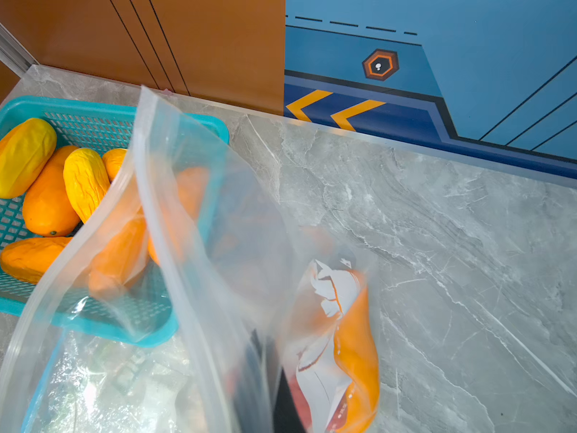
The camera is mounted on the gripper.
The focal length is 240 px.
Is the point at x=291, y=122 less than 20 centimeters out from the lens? no
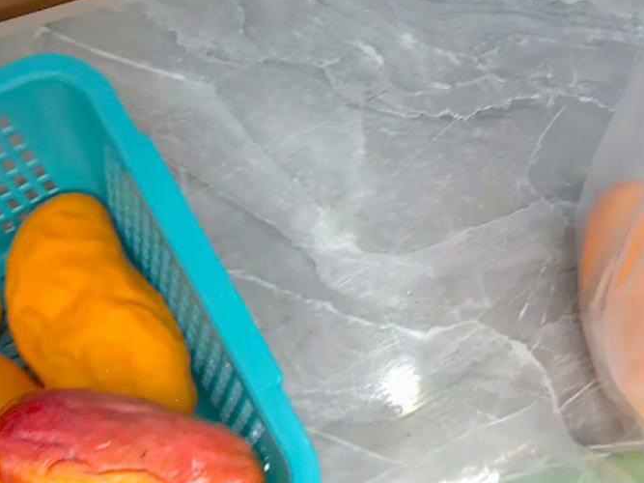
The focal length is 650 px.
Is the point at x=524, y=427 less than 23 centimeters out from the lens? no
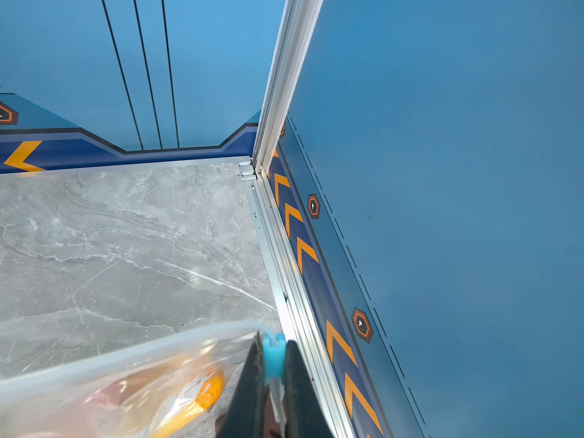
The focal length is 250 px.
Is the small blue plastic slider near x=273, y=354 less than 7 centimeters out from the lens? no
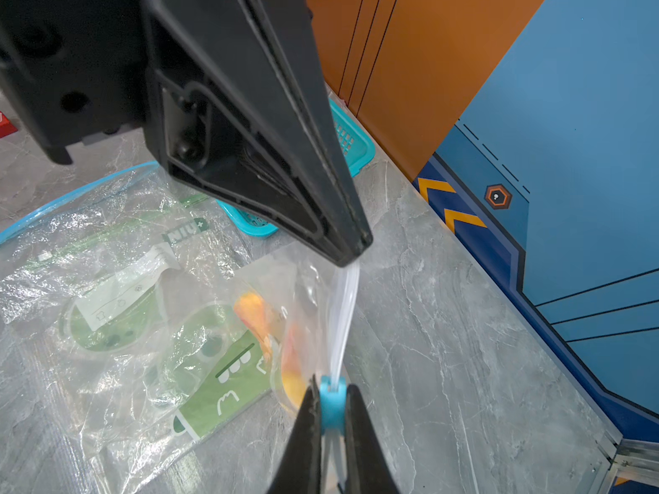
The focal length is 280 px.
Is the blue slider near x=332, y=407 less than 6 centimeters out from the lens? no
